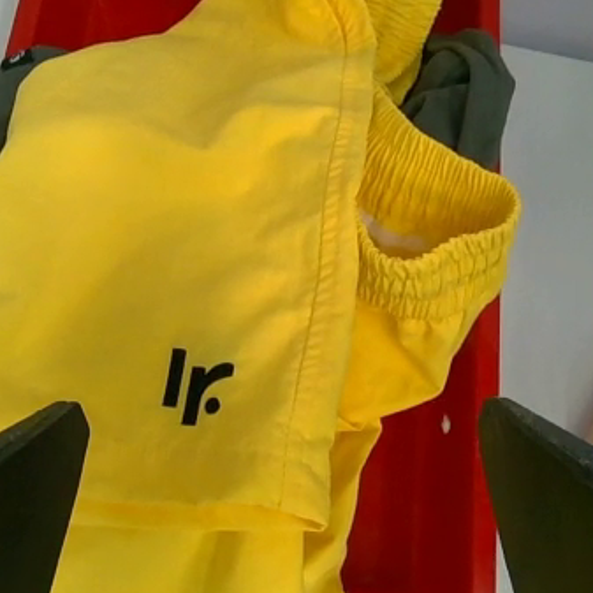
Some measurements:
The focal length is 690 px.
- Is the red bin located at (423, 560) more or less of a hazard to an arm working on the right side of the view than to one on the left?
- more
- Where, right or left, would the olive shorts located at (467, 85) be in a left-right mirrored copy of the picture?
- left
